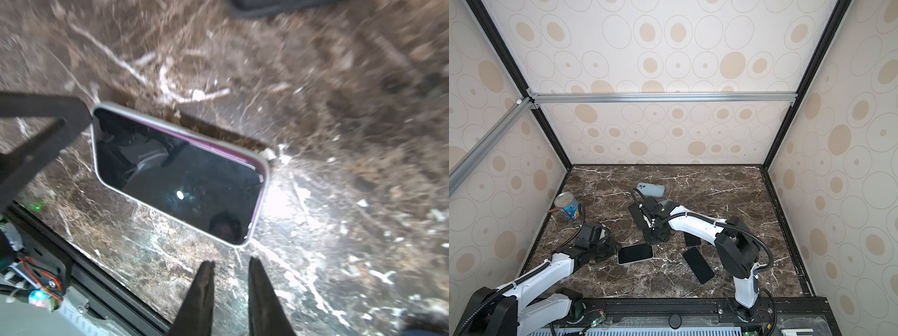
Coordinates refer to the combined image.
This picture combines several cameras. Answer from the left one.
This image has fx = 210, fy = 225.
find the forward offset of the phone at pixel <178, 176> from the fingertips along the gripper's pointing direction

about 7.6 centimeters

